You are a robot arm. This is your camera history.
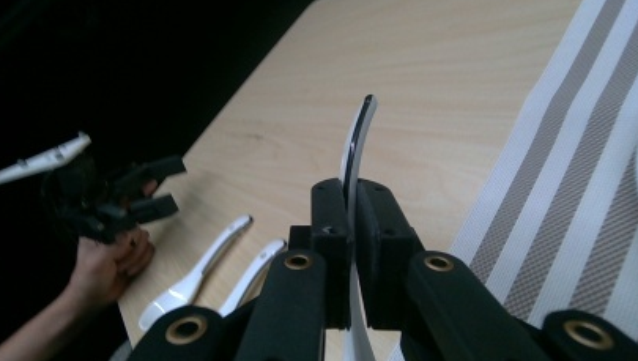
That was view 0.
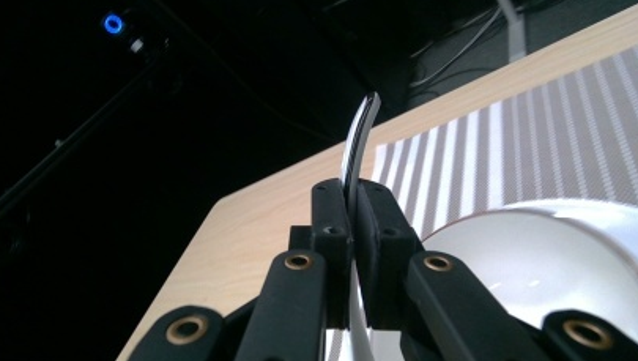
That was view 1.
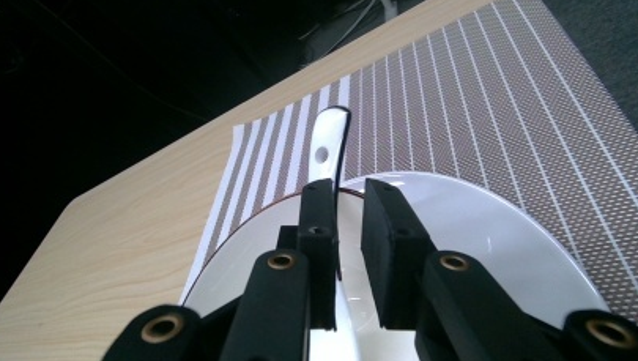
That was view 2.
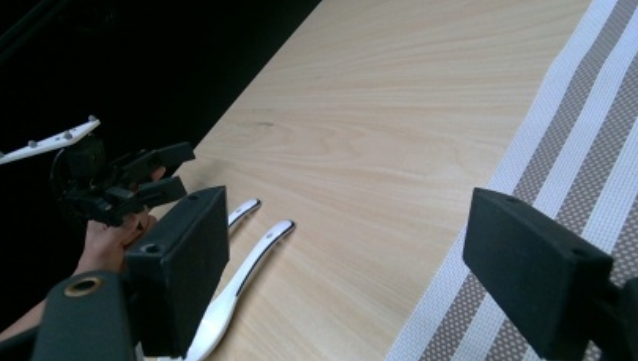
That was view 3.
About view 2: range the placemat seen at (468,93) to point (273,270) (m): 0.213
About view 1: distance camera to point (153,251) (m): 1.259
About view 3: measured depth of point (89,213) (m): 0.337
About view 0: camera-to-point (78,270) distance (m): 0.365
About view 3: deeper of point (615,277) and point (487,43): point (487,43)
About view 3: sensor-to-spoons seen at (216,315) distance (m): 0.243
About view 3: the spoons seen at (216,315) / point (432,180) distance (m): 0.176
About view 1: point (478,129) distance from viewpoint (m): 0.339
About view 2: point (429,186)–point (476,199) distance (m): 0.025
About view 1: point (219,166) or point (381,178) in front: point (381,178)
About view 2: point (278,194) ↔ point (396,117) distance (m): 0.111
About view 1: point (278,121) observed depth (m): 1.675
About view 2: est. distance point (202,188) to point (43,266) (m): 0.383
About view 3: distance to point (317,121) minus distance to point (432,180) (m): 0.147
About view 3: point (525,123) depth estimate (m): 0.197
